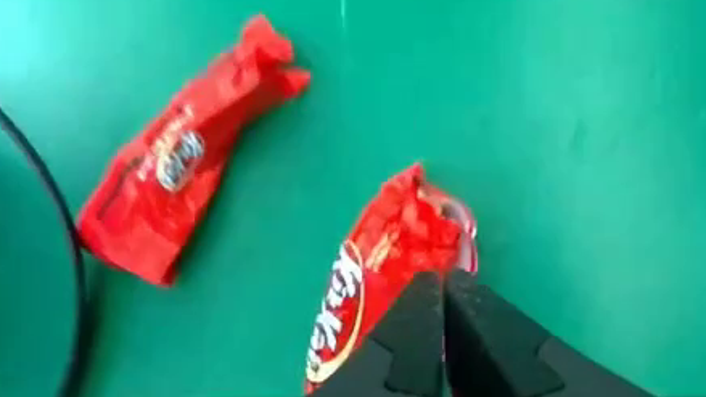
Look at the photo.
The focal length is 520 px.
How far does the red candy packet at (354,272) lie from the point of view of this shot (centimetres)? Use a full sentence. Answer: Seen from the camera, the red candy packet at (354,272) lies at a depth of 12.9 centimetres.
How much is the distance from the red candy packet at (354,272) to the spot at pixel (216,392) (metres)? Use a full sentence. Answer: The actual distance between the red candy packet at (354,272) and the spot at pixel (216,392) is close to 0.062 metres.
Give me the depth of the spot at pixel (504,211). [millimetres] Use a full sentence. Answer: Relative to the camera, the spot at pixel (504,211) sits at a depth of 140 millimetres.
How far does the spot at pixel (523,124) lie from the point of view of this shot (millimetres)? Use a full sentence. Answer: From the lens, the spot at pixel (523,124) is about 143 millimetres away.
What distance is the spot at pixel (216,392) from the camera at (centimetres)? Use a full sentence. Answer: The distance from the camera to the spot at pixel (216,392) is 15.5 centimetres.
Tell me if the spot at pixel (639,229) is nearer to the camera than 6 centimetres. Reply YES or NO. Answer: NO
